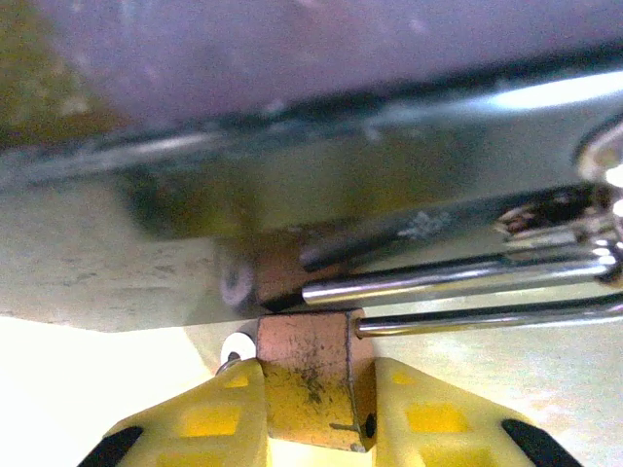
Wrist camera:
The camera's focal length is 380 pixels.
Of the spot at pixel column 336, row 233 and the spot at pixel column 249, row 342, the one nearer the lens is the spot at pixel column 336, row 233.
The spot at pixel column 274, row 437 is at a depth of 88 mm.
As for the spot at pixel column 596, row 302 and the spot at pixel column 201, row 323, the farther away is the spot at pixel column 201, row 323.
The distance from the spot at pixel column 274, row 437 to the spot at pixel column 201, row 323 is 37 mm.
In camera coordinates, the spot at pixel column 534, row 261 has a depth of 61 mm.
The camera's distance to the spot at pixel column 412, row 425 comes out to 65 mm.
